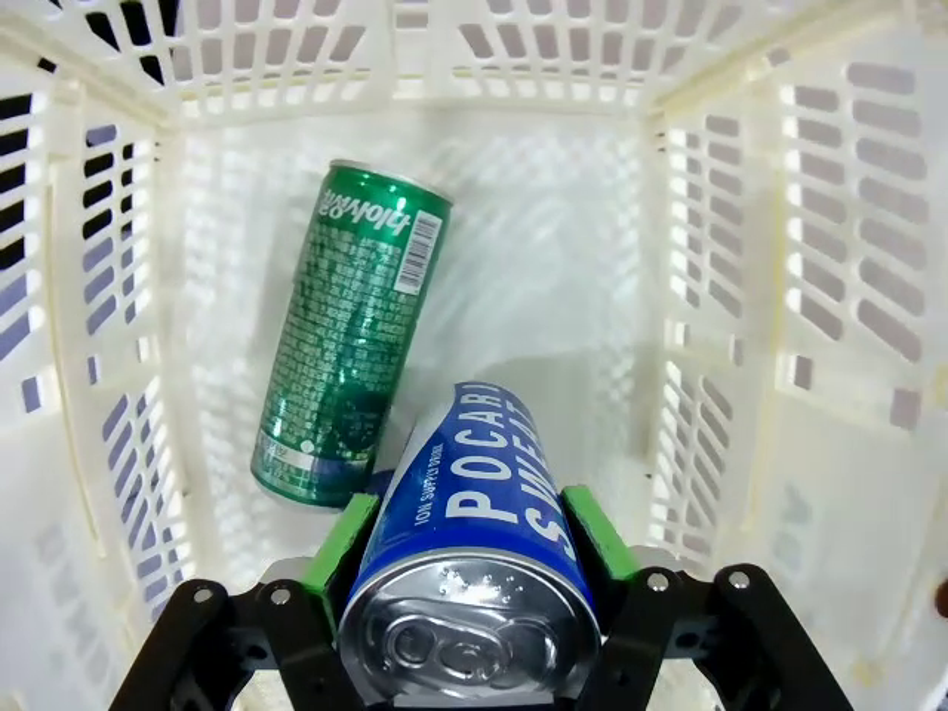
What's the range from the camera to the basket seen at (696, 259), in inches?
Roughly 8.2in from the viewpoint.
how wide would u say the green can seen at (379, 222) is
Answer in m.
I'd put it at 0.047m.
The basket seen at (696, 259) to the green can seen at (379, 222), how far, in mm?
Looks like 129mm.
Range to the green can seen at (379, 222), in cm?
Roughly 17.9cm from the viewpoint.
